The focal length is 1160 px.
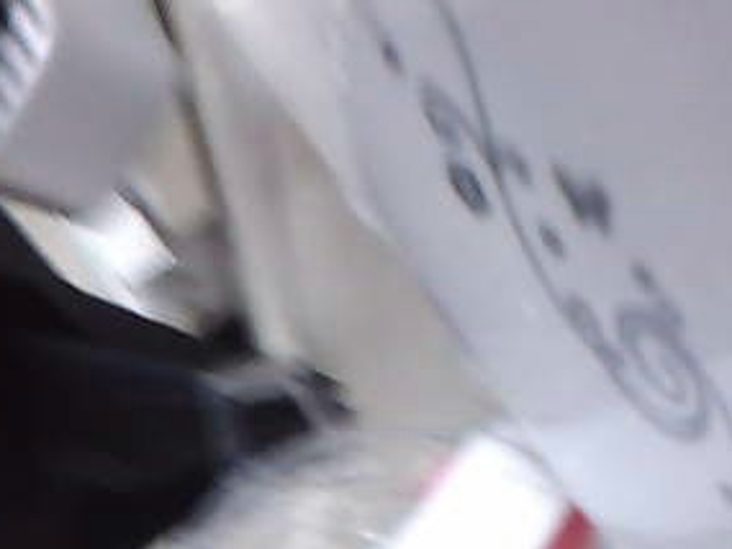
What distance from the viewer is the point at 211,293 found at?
0.41 meters

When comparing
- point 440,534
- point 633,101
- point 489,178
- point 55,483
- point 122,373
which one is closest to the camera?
point 633,101

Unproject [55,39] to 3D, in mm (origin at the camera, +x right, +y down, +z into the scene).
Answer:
(-33, -25, 125)

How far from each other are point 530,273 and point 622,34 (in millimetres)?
36

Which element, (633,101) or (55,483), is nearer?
(633,101)

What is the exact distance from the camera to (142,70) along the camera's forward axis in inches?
5.30

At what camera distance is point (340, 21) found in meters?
0.12

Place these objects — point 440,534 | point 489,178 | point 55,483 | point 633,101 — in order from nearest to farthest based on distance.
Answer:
1. point 633,101
2. point 489,178
3. point 440,534
4. point 55,483

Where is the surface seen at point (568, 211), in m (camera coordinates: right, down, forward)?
(0.017, -0.005, 0.099)

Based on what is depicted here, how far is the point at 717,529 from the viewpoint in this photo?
0.10 meters

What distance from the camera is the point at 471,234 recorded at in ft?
0.39

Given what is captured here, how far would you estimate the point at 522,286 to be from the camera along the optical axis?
0.377 ft

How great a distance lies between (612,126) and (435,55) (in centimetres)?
2.5

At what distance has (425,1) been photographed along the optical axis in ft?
0.34

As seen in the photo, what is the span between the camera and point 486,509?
0.14 meters

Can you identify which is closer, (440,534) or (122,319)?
(440,534)

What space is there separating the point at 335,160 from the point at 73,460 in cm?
7.0

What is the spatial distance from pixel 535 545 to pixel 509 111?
0.07 metres

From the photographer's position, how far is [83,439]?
0.19 m

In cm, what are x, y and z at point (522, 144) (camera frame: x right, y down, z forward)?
(1.3, -1.1, 10.0)

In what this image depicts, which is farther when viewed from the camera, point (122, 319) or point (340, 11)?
point (122, 319)
